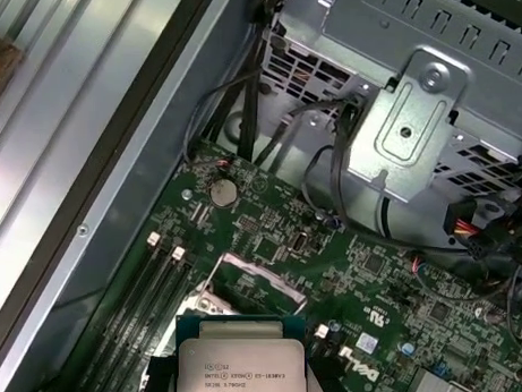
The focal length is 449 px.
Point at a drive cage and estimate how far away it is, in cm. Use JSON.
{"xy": [418, 113], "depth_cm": 25.6}
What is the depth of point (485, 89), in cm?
25.7
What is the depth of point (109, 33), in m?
0.38
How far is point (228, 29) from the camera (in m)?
0.27
